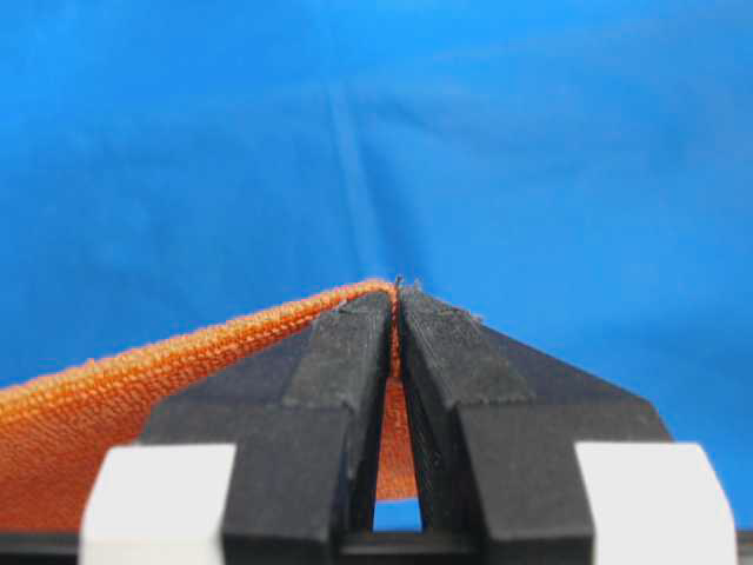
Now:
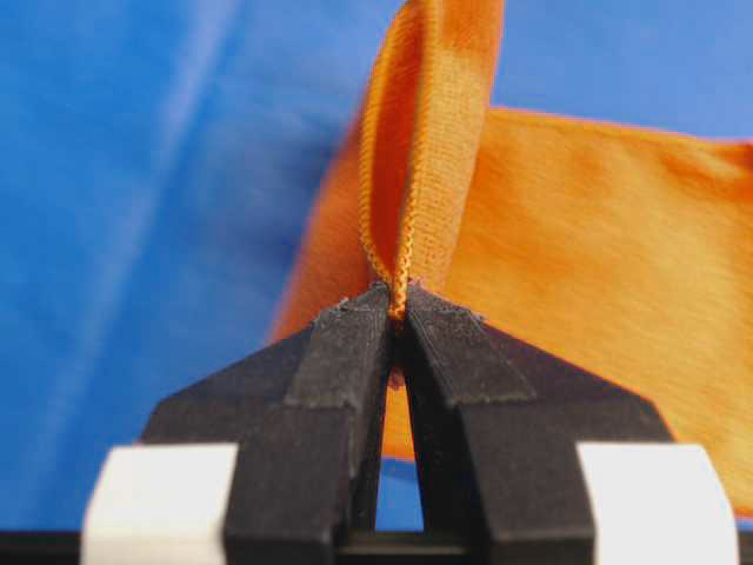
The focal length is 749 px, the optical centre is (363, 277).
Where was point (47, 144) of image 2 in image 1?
out of view
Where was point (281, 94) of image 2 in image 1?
out of view
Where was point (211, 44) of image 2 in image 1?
out of view
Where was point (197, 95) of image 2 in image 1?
out of view
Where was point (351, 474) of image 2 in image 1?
on the gripper
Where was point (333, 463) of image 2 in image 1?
on the gripper
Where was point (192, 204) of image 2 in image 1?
out of view
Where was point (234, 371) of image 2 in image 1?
on the gripper
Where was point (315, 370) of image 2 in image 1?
on the gripper
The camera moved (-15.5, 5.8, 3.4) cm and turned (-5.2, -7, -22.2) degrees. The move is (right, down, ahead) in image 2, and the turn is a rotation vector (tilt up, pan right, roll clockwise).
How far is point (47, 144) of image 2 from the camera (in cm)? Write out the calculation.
In image 1: out of view, so can't triangulate
Estimated depth: about 31.6 cm
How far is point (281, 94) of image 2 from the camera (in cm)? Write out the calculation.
In image 1: out of view, so can't triangulate
Estimated depth: about 32.5 cm
